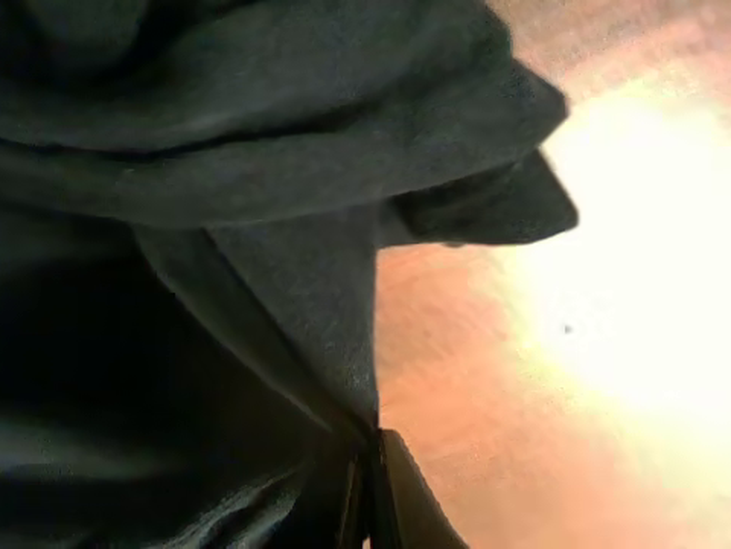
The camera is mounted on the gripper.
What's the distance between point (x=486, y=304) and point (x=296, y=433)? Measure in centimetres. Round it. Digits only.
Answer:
7
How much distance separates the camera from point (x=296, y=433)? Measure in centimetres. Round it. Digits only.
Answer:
15
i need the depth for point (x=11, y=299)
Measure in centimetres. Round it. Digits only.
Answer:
13
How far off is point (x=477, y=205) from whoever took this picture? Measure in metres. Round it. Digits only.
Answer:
0.13
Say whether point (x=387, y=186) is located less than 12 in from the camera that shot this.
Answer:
yes
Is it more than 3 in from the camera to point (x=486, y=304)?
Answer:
yes
